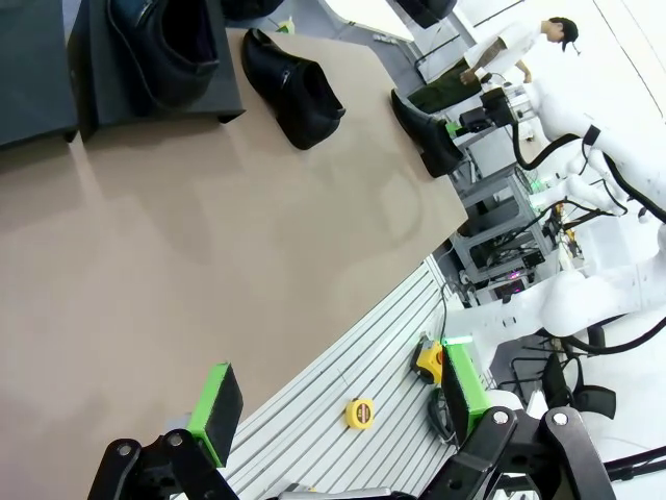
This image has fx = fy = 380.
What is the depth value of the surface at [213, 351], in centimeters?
The depth is 41.8 centimeters.
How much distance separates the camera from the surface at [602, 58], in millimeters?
2762 millimeters, roughly.
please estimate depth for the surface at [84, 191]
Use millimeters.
The camera is 363 millimeters from the surface at [84, 191].
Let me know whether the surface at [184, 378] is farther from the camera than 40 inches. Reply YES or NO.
NO
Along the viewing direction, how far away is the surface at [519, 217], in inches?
The camera is 95.5 inches from the surface at [519, 217].
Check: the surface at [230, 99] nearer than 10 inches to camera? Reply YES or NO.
NO
